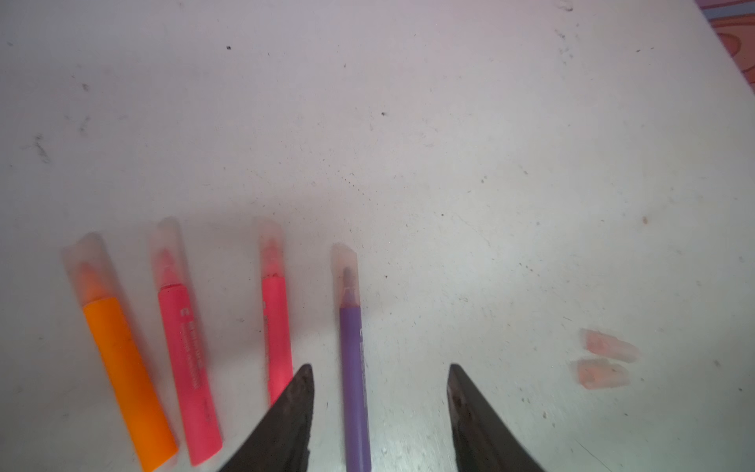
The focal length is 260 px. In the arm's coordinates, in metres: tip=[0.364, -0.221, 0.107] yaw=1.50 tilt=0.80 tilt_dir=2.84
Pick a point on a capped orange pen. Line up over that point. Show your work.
Capped orange pen: pixel (122, 368)
Going straight down, the gripper lands at: (349, 354)
Error right in the image ≈ -0.127 m
Error up in the image ≈ -0.003 m
Image right, in the arm's axes = (cos(yaw), sin(yaw)) = (cos(1.50), sin(1.50)) = (0.071, 0.997)
Image up, in the arm's axes = (-sin(yaw), cos(yaw)) = (-0.997, 0.071)
Move = error right * image right + error up * image up = -0.127 * (0.071, 0.997) + (-0.003) * (-0.997, 0.071) = (-0.006, -0.127) m
New position = tip + move = (0.364, -0.221) + (-0.006, -0.127) = (0.358, -0.348) m
Length of the move = sqrt((-0.006)^2 + (-0.127)^2) = 0.127 m
Lined up already (within 0.02 m)? 0.127 >= 0.02, so no
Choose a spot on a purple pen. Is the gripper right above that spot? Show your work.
Purple pen: pixel (354, 380)
Going straight down, the gripper lands at: (349, 354)
Error right in the image ≈ 0.003 m
Error up in the image ≈ -0.015 m
Image right, in the arm's axes = (cos(yaw), sin(yaw)) = (cos(1.50), sin(1.50)) = (0.071, 0.997)
Image up, in the arm's axes = (-sin(yaw), cos(yaw)) = (-0.997, 0.071)
Move = error right * image right + error up * image up = 0.003 * (0.071, 0.997) + (-0.015) * (-0.997, 0.071) = (0.015, 0.002) m
New position = tip + move = (0.364, -0.221) + (0.015, 0.002) = (0.379, -0.219) m
Length of the move = sqrt(0.015^2 + 0.002^2) = 0.015 m
Lined up (within 0.02 m)? 0.015 < 0.02, so yes
